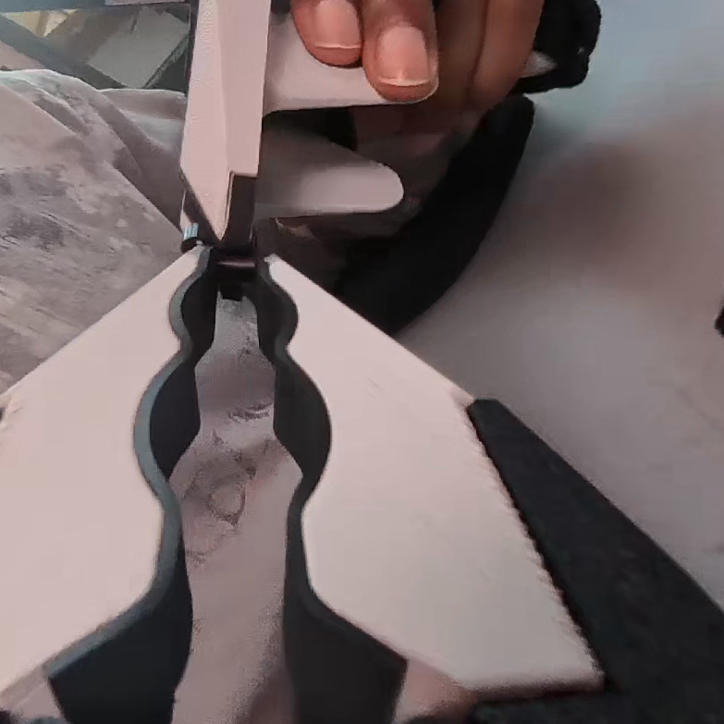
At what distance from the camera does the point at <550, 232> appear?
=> About 0.273 m
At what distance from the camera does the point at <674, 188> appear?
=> About 0.219 m
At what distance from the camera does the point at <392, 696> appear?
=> About 0.070 m
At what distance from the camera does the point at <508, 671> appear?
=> About 0.069 m
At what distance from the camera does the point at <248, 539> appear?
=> About 0.279 m
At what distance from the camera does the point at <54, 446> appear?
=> About 0.084 m
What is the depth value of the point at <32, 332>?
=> About 0.284 m
